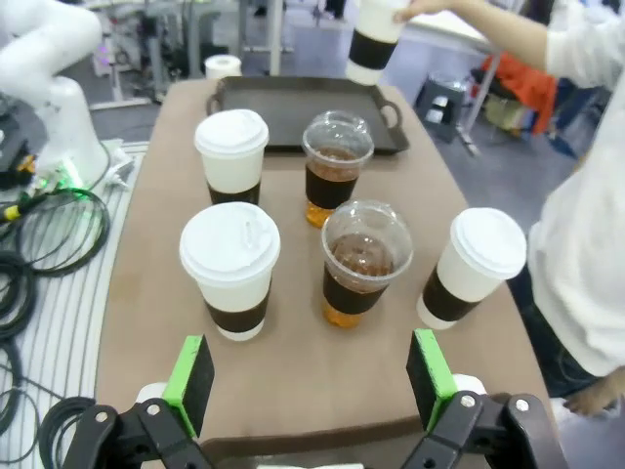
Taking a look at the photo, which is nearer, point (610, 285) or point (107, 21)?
point (610, 285)

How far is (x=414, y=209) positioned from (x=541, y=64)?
363 mm

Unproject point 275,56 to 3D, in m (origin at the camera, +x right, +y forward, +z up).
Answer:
(-0.252, 2.140, 1.256)

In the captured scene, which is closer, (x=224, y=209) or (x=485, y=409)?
(x=485, y=409)

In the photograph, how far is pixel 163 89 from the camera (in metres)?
2.258

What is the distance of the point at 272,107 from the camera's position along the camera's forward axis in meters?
0.729

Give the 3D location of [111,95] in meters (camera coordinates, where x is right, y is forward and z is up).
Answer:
(-1.578, 2.285, 1.159)

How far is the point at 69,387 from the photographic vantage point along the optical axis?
0.450 metres

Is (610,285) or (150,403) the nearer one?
(150,403)

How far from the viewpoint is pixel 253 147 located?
1.273ft

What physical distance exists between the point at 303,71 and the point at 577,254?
285.0cm

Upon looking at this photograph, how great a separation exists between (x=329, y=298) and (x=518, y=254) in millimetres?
211

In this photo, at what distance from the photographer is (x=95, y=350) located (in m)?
0.502

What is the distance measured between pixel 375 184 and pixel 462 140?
2.181m

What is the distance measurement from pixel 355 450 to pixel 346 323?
0.503ft

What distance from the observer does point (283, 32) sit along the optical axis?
11.296 feet

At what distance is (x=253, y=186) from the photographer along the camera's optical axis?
1.465ft

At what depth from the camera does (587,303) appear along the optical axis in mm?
431

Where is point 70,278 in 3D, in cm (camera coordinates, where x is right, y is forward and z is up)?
(-47.4, 57.6, -6.9)

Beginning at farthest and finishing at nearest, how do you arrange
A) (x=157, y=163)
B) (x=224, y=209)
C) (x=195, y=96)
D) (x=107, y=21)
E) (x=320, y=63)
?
(x=320, y=63), (x=107, y=21), (x=195, y=96), (x=157, y=163), (x=224, y=209)

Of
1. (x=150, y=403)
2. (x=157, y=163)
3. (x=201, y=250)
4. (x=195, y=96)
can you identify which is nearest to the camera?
(x=150, y=403)

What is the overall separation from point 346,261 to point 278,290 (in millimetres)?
164

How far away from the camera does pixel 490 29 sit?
1.545 ft
